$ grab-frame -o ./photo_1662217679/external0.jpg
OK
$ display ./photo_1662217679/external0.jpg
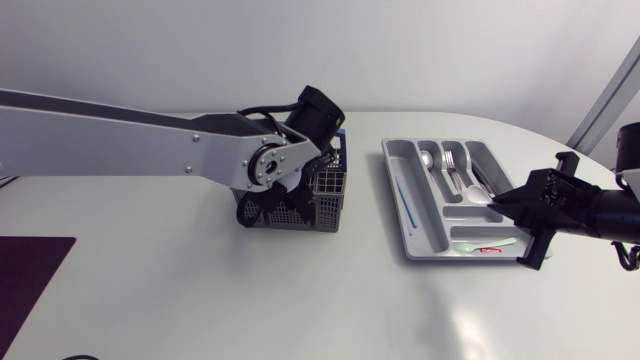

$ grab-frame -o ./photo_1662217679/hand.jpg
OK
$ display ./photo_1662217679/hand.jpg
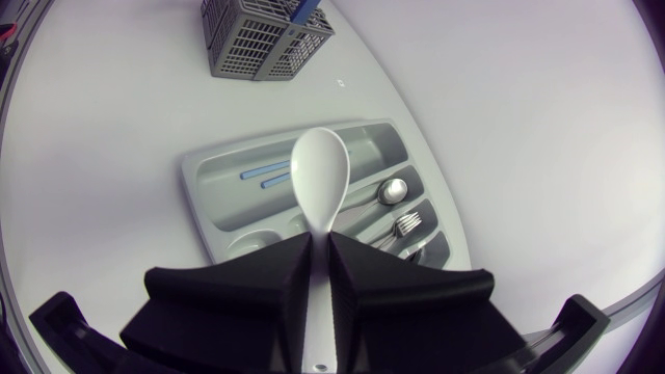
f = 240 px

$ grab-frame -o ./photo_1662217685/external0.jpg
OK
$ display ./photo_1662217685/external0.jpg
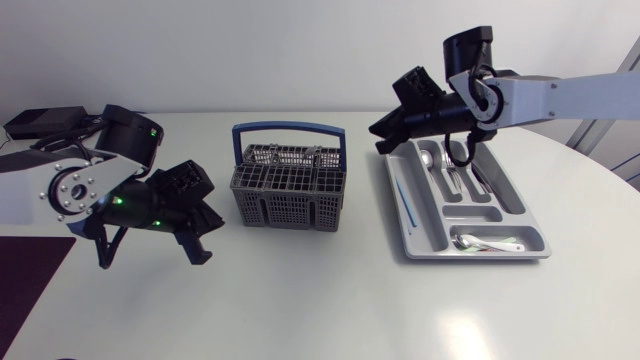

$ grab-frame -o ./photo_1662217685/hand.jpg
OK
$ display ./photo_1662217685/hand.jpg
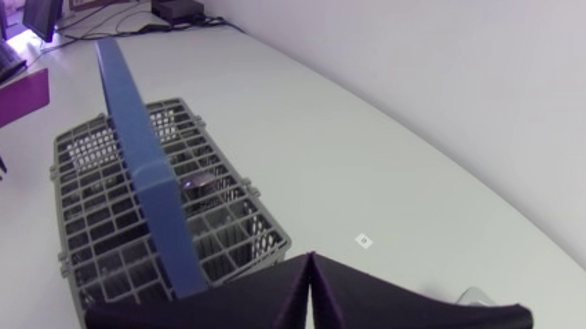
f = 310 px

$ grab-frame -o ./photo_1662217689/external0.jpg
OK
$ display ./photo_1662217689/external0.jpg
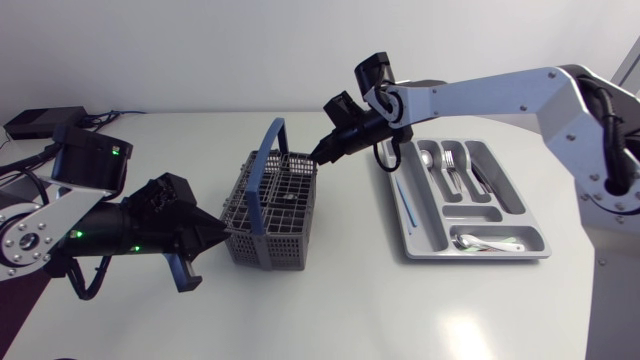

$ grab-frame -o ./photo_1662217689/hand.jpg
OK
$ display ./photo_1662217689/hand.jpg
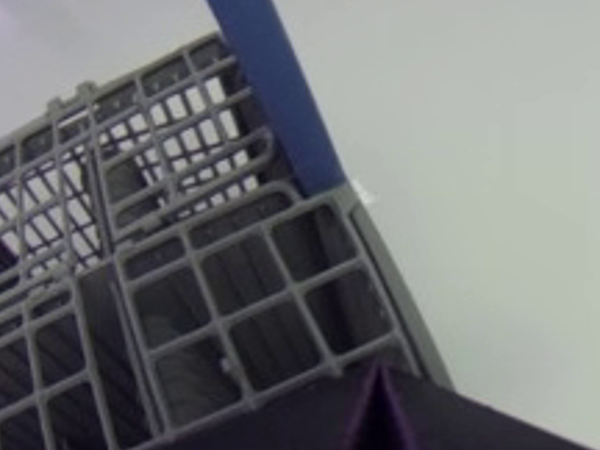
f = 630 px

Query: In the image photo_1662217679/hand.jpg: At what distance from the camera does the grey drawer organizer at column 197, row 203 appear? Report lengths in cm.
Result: 18.9cm.
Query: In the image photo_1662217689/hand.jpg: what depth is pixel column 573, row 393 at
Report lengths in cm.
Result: 21.8cm.
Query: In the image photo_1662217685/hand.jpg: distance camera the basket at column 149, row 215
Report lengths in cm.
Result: 11.4cm.
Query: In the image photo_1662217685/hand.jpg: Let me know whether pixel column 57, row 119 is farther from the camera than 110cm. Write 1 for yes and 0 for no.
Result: 0
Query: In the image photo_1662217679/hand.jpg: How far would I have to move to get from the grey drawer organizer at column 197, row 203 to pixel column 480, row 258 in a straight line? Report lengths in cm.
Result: 76.5cm.
